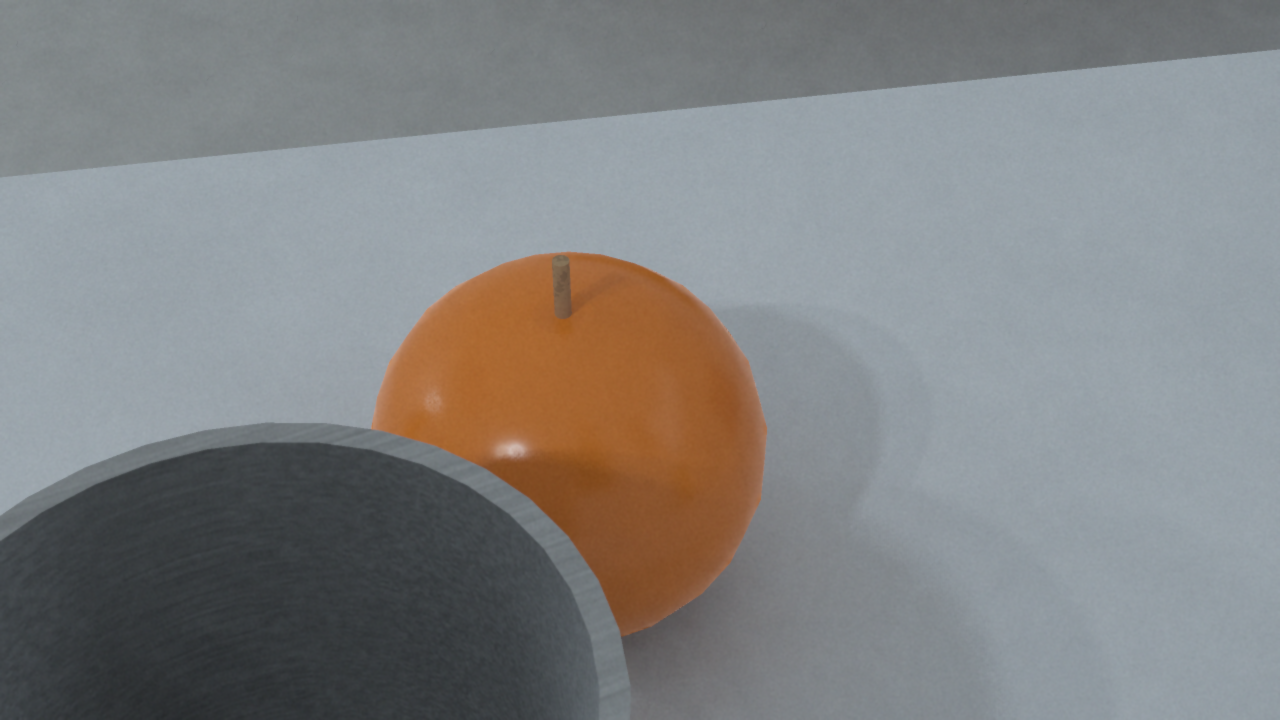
I'd like to know which is nearer the camera: the spot at (356, 307) or the spot at (768, 90).
=> spot at (356, 307)
How far does the camera sit from the spot at (395, 108)? Give it in m.
=> 1.419
What's the distance to the spot at (622, 632) from the camera position? Give it in m.
=> 0.241
Depth of the spot at (295, 691) from the viewer? Give it in m.
=> 0.201
Compute the depth of the spot at (1200, 581) in camera coordinates. Give it in m.
=> 0.269
What distance separates the spot at (1030, 20) from the camera? Give it in m.
=> 1.518
